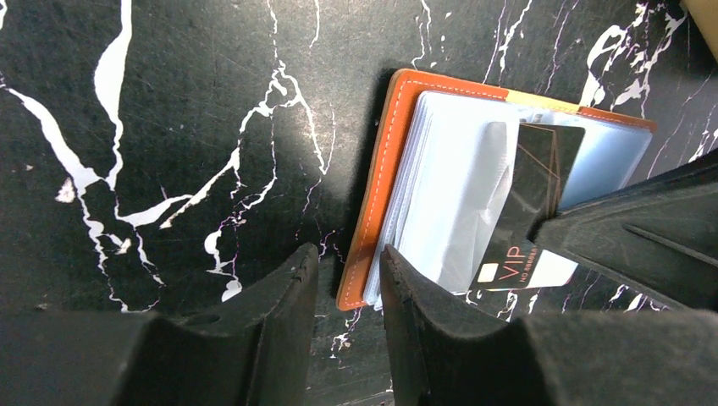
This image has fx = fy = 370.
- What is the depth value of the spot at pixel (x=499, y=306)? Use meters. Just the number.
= 0.230
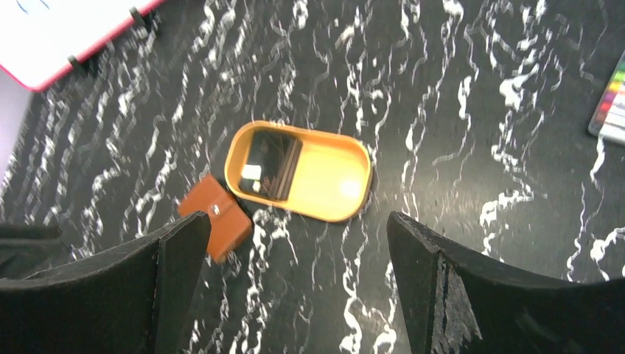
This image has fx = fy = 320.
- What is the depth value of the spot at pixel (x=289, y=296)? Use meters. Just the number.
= 0.416
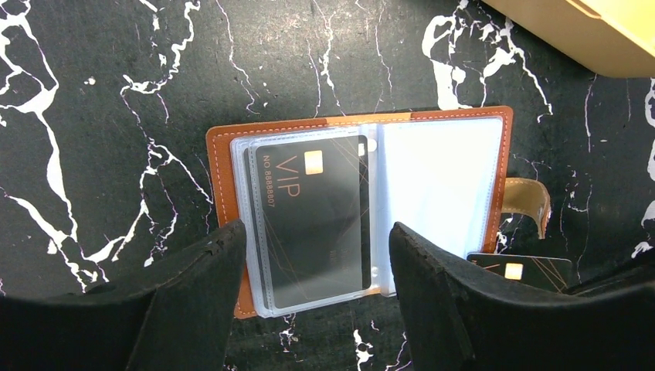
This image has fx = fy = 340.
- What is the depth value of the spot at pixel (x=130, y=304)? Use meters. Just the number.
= 0.062
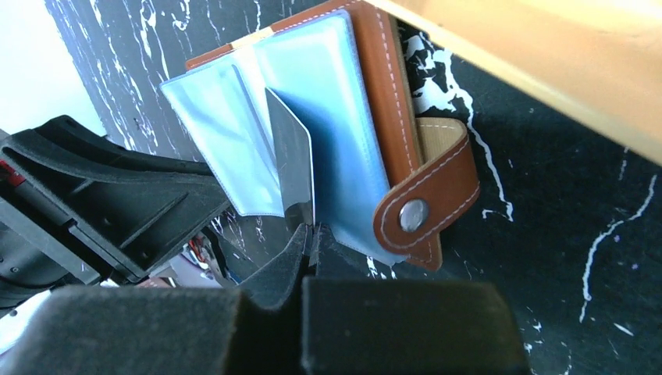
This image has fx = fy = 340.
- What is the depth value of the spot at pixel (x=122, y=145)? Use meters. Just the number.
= 0.516
